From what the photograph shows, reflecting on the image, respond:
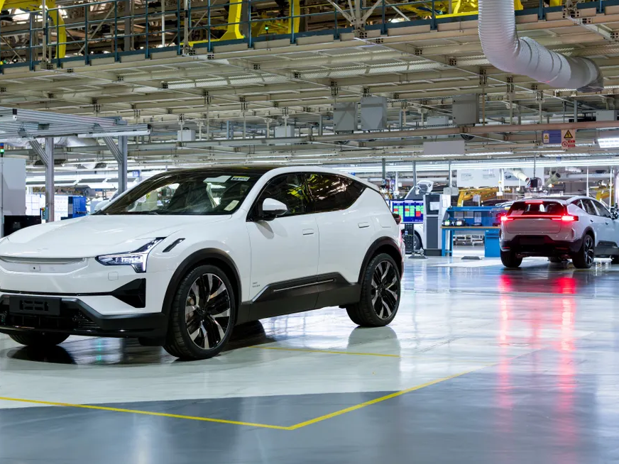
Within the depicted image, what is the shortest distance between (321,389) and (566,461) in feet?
6.94

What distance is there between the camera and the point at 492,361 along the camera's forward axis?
7.35 meters

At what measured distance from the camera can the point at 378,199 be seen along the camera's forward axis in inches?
384

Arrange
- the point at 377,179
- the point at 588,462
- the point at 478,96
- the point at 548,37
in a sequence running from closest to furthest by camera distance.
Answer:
1. the point at 588,462
2. the point at 548,37
3. the point at 478,96
4. the point at 377,179

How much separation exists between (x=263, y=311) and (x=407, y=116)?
74.4 feet

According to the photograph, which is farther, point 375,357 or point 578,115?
point 578,115

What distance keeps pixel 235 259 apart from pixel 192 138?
63.4 ft

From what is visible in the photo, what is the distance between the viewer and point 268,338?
8835mm

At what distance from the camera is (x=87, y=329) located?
22.9ft

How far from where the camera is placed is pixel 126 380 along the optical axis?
21.2 feet

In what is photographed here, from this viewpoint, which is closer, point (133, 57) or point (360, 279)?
point (360, 279)

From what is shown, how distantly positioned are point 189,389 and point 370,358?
190 cm

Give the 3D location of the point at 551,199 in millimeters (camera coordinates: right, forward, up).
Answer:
(5274, 20711, 703)

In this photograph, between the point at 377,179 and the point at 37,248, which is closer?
the point at 37,248

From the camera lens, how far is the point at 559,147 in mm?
27148

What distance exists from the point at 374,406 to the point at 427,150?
1912 centimetres

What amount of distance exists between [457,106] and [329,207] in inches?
517

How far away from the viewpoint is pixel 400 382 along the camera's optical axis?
638 centimetres

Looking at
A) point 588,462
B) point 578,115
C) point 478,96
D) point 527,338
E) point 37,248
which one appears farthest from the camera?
point 578,115

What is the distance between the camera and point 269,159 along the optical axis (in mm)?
34511

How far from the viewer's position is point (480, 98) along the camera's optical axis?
2573cm

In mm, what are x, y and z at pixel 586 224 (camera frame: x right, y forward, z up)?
(6081, 20893, 164)

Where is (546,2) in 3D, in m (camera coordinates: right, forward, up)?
(5.68, 22.81, 5.51)
